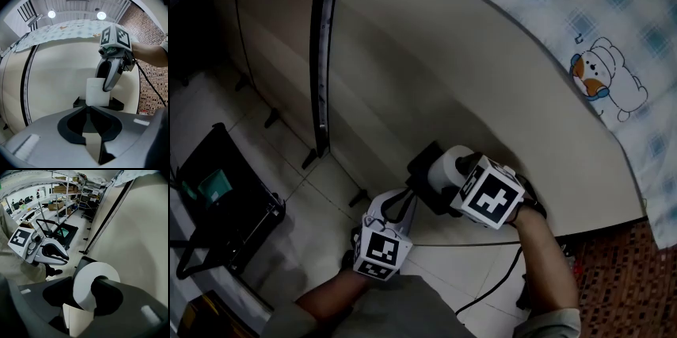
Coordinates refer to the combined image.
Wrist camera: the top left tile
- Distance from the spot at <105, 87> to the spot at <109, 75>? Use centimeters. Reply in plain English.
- The estimated distance from the spot at <105, 87> to the spot at <109, 75> is 3.6 centimeters.
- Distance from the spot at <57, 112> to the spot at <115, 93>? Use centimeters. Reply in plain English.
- The estimated distance from the spot at <57, 112> to the spot at <115, 93> is 35.3 centimeters.
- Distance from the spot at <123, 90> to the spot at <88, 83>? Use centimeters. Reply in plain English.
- The estimated distance from the spot at <123, 90> to the spot at <88, 83> is 22.0 centimeters.
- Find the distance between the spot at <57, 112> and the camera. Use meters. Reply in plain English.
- The distance between the lens and the spot at <57, 112> is 0.260 meters.
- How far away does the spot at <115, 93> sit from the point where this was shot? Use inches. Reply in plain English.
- The spot at <115, 93> has a depth from the camera of 9.2 inches.
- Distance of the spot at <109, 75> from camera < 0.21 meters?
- Yes.
